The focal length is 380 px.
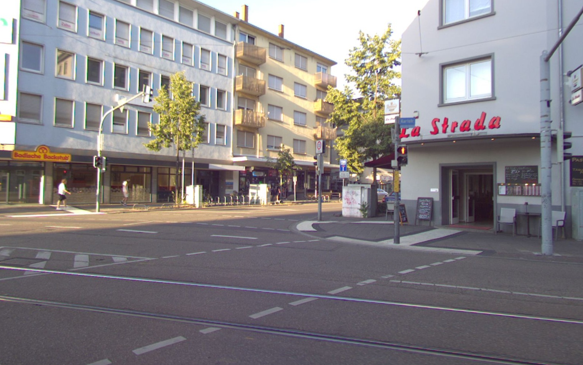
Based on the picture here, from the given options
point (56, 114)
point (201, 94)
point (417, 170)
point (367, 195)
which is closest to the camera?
point (417, 170)

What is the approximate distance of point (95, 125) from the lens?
25.9m

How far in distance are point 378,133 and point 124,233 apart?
539 inches

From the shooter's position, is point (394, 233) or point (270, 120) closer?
point (394, 233)

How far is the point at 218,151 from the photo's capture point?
3357cm

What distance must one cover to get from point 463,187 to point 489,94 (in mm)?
3989

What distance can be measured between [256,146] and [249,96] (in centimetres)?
476

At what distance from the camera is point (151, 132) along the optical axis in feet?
94.4

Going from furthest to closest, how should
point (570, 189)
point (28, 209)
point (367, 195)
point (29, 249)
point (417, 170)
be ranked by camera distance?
point (28, 209), point (367, 195), point (417, 170), point (570, 189), point (29, 249)

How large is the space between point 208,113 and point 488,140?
79.7 ft

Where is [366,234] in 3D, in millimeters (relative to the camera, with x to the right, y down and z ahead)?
(2589, 1728, 13357)

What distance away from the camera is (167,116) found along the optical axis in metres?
26.6

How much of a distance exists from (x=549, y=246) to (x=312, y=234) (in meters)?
6.78

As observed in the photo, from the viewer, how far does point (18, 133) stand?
22391 mm

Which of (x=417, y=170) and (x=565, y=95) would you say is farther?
(x=417, y=170)

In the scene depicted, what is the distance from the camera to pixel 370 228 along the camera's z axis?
49.2 feet

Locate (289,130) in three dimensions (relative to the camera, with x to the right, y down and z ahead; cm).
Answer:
(-23, -540, 4072)

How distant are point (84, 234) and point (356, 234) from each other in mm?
8637

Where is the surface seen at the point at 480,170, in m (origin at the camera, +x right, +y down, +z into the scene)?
(7.95, -0.49, 16.21)

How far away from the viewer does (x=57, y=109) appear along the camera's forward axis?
79.2 feet

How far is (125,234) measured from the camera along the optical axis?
11794 millimetres

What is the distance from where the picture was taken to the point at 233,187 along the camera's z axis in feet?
114

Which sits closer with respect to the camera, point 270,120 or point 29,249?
point 29,249
